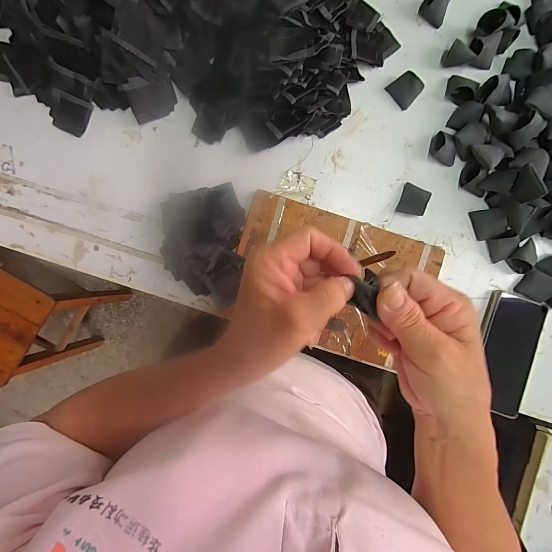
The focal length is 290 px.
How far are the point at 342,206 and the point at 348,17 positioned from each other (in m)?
0.257

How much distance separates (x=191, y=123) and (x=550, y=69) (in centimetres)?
49.0

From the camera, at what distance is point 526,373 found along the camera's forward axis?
403 mm

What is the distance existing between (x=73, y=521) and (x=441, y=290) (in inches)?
8.99

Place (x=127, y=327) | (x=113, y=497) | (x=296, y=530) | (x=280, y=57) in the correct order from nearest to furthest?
(x=113, y=497), (x=296, y=530), (x=280, y=57), (x=127, y=327)

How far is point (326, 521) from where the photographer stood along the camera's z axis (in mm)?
181

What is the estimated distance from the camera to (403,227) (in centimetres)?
41.6

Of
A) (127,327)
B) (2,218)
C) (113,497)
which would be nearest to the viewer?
(113,497)

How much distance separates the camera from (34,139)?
403 millimetres

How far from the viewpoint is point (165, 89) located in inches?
15.54

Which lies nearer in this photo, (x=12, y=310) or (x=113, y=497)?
(x=113, y=497)

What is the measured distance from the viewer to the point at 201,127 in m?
0.402

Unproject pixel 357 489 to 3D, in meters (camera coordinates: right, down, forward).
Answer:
(0.057, 0.151, 0.207)

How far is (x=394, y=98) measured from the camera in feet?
1.360

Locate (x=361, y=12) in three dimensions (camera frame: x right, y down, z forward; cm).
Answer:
(11.8, -36.5, 40.0)

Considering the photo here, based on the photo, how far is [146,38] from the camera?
0.356 meters

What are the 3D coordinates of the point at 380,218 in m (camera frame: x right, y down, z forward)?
(0.148, -0.082, 0.413)

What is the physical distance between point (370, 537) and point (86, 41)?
0.557 metres

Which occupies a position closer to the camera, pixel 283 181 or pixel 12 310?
pixel 283 181

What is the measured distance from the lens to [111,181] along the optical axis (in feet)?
1.332

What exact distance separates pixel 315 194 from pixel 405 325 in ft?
0.902

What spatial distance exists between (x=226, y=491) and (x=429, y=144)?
470 millimetres

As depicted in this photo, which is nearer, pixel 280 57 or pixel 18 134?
pixel 280 57
